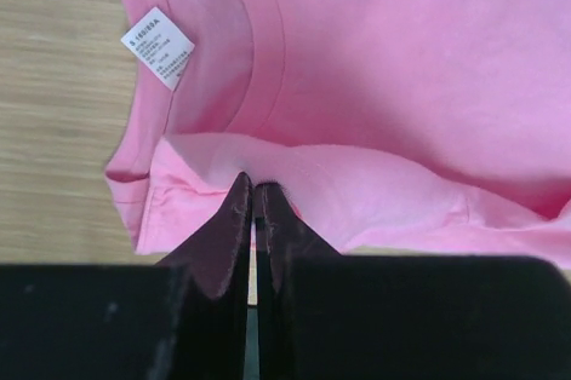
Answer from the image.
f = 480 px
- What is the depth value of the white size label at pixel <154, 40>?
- 27.0 cm.
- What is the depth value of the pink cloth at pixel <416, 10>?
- 26.2 cm.
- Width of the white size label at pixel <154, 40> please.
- 3.7 cm.
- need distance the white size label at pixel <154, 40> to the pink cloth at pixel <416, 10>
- 14.7 cm.
